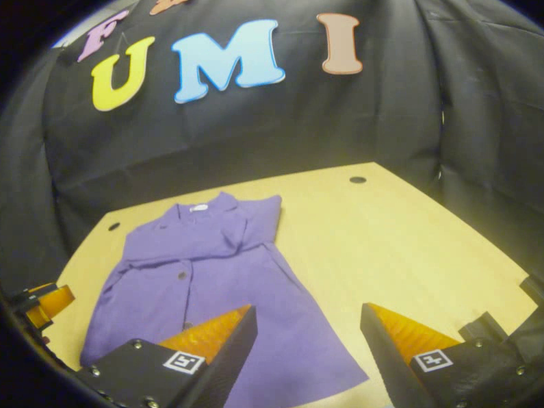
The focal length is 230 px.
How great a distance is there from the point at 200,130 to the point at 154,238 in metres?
0.40

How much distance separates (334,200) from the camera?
528mm

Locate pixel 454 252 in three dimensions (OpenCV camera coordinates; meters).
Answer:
(0.321, 0.098, 0.284)

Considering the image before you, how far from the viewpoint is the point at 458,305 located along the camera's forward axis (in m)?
0.19

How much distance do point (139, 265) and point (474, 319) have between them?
0.60 meters

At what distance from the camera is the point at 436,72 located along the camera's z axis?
0.47m

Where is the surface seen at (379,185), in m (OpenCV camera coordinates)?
(0.303, -0.064, 0.571)

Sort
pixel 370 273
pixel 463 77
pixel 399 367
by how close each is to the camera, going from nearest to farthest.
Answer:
pixel 399 367
pixel 370 273
pixel 463 77

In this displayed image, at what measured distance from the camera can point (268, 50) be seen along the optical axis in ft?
1.74

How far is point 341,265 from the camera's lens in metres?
0.33

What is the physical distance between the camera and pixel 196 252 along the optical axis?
0.39 meters

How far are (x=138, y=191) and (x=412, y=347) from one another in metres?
0.88

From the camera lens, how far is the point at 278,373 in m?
0.18

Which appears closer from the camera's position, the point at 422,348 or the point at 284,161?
the point at 422,348

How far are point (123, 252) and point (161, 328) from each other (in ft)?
0.96

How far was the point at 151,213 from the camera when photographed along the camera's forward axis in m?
0.66

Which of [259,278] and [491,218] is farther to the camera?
[491,218]

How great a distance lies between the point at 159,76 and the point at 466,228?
1.00m

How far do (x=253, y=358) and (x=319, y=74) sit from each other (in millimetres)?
801

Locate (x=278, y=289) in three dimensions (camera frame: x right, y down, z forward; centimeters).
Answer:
(0.6, 14.5, 30.6)

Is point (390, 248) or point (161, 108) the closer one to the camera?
point (390, 248)

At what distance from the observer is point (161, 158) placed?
0.68 meters

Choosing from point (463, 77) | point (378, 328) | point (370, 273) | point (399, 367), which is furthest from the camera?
point (463, 77)
